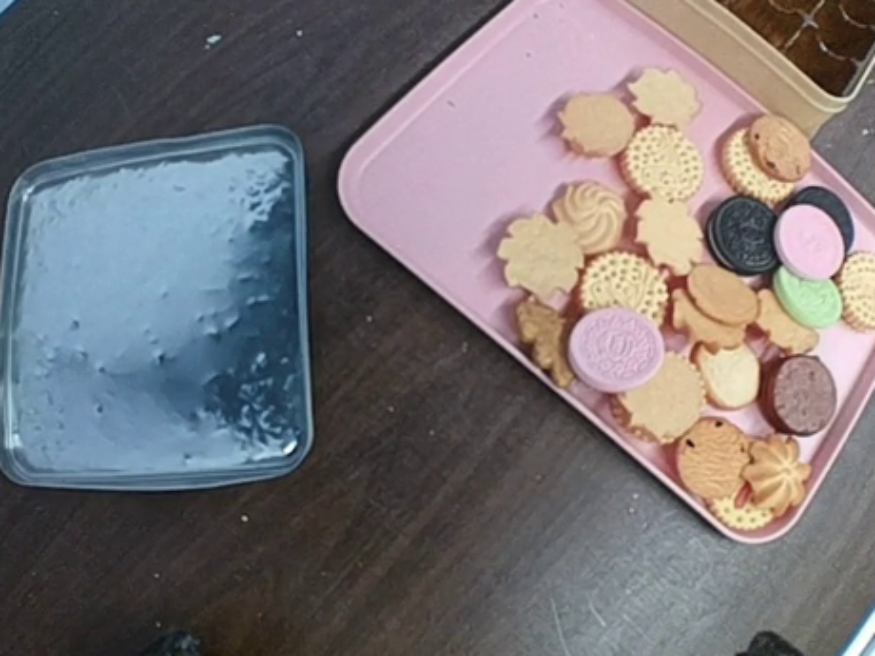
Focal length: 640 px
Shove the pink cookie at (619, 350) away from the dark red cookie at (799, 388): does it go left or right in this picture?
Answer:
Left
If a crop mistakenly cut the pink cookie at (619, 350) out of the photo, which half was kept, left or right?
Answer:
Left
